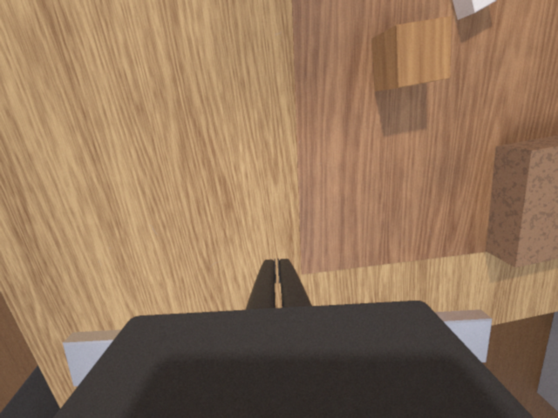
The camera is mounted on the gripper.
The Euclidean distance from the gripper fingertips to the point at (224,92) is 14 cm.
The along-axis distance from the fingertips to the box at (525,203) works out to 9 cm.
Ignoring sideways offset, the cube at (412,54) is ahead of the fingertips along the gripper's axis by 6 cm.
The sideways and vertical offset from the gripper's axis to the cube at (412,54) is 9 cm right and 12 cm up.
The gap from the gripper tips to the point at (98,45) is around 19 cm.
